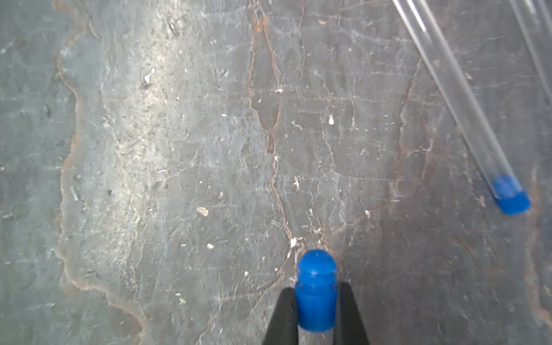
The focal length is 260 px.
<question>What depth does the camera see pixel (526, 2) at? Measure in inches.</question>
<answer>Approx. 6.0 inches.</answer>
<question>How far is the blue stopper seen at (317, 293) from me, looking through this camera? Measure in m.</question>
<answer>Approx. 0.093 meters.</answer>
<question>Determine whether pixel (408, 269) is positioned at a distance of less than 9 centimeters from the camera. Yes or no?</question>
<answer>No.</answer>
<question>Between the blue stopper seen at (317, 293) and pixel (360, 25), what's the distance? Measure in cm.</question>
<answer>Approx. 14.2 centimeters.</answer>
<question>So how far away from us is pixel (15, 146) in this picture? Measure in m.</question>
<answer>Approx. 0.153 meters.</answer>
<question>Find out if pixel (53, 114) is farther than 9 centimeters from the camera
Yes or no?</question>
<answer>Yes.</answer>
